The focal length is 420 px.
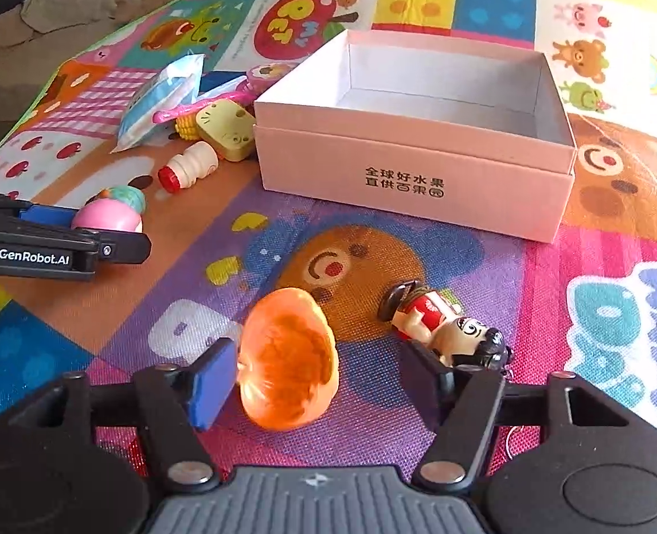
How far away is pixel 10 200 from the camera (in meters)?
0.219

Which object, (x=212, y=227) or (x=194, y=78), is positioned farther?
(x=194, y=78)

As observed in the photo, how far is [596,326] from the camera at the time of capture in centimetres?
19.7

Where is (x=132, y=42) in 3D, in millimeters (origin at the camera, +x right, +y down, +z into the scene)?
(-327, -371, 586)

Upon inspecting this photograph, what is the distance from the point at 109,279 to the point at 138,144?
181mm

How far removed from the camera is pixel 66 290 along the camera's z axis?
0.241 metres

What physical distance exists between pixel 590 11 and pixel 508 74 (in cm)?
19.4

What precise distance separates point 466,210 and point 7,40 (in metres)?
2.417

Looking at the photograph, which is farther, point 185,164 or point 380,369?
point 185,164

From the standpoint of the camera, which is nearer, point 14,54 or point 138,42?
point 138,42

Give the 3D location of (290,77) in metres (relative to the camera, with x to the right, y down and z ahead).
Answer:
(-0.026, -0.135, 0.285)

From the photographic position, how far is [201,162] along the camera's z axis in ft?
0.994

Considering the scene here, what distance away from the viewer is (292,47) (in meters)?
0.492

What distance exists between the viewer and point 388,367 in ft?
0.642

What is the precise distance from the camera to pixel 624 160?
0.297 metres

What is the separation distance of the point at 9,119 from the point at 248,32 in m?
1.341

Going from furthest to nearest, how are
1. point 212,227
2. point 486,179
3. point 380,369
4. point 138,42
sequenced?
point 138,42, point 212,227, point 486,179, point 380,369

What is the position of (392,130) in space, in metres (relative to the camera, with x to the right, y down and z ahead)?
(0.037, -0.077, 0.233)

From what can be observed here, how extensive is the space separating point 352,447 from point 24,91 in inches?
59.51

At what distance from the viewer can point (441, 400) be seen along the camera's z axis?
9.2 cm

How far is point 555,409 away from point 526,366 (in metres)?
0.127

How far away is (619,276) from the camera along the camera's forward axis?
216mm

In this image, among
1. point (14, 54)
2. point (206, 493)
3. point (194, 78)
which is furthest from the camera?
point (14, 54)
